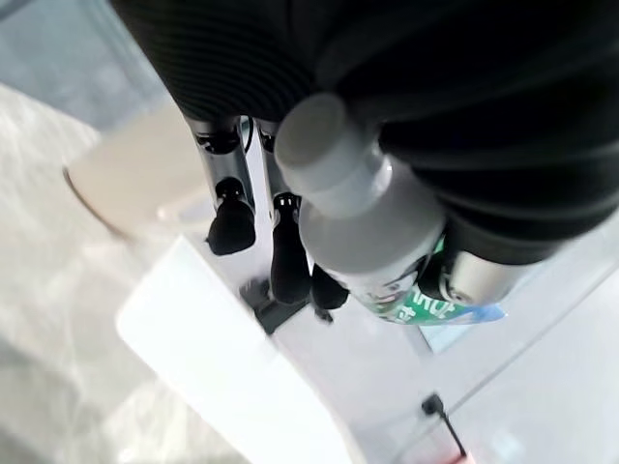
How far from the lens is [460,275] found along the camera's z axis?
2.95 inches

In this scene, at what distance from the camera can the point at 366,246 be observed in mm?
69

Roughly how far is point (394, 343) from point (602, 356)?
2.318ft

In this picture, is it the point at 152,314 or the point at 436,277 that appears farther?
the point at 152,314

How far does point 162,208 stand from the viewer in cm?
24.3

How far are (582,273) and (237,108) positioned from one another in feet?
3.477

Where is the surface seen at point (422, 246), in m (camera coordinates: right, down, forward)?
(0.024, -0.001, 0.067)

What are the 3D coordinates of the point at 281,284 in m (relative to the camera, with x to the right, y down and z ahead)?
(-0.012, 0.013, 0.112)

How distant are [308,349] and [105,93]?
21.80 inches

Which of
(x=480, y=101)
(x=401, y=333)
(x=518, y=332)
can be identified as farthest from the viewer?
(x=518, y=332)

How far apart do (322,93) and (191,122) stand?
0.054 m

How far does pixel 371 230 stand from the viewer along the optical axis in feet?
0.224

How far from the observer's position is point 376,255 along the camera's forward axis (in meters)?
0.069

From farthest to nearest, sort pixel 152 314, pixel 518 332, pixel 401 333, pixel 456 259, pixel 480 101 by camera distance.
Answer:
pixel 518 332
pixel 401 333
pixel 152 314
pixel 456 259
pixel 480 101

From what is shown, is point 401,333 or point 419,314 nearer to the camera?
point 419,314

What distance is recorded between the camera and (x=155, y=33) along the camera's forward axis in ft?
0.189

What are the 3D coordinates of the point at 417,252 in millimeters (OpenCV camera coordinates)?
(23, 1, 68)

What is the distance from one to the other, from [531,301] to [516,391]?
0.253 m

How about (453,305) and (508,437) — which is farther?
(508,437)

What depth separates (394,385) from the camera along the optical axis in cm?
71.5

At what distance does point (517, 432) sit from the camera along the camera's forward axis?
2.834 ft

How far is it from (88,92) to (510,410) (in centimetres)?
115.9

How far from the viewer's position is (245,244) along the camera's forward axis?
0.121 m
